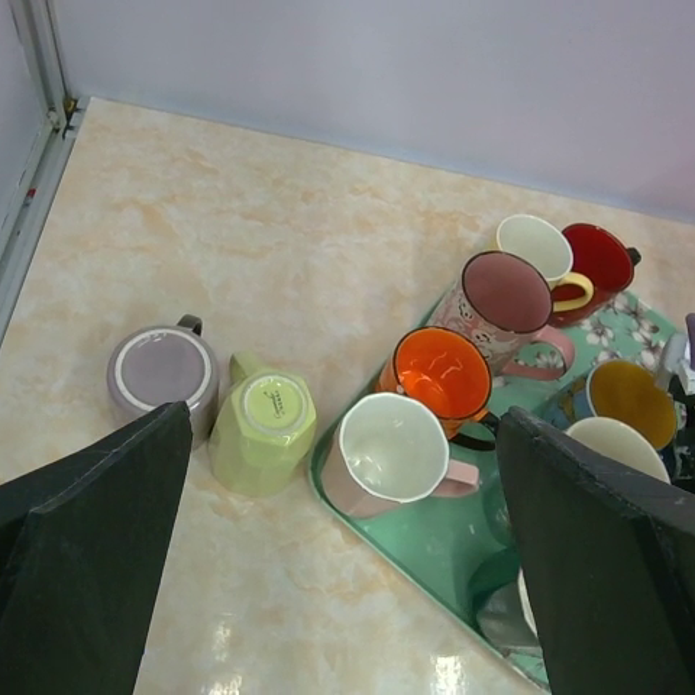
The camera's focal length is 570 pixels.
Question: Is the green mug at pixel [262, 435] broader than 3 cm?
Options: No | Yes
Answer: Yes

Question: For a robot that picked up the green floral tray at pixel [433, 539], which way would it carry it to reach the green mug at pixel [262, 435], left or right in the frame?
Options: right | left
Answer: left

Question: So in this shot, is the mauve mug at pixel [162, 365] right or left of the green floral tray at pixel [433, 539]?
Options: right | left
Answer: left

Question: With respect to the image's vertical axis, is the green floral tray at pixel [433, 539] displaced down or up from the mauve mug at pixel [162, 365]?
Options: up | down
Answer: down

